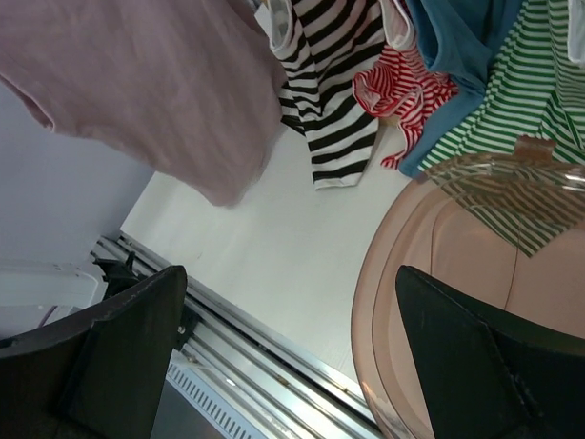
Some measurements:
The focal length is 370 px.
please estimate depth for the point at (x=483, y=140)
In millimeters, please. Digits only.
480

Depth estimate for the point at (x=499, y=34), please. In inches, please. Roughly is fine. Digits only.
18

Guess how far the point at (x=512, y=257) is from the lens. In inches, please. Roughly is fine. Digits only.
18

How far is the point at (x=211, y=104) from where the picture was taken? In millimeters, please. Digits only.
614

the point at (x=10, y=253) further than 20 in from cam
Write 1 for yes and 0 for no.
1

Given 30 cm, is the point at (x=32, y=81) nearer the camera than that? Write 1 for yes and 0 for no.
0

